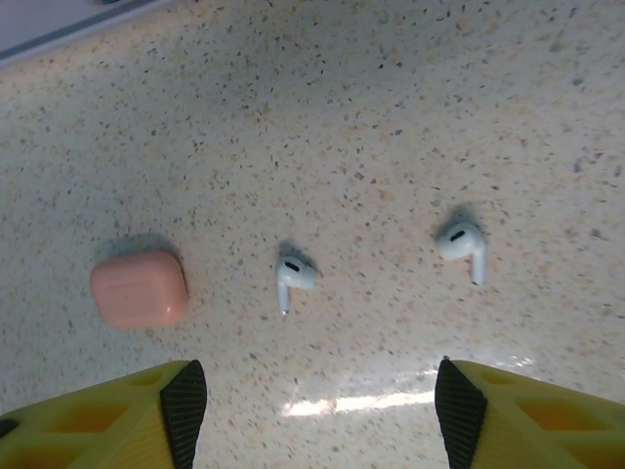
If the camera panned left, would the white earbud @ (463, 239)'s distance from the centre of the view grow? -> yes
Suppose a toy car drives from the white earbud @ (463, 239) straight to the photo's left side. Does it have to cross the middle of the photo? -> yes
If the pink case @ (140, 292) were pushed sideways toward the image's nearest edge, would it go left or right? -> left
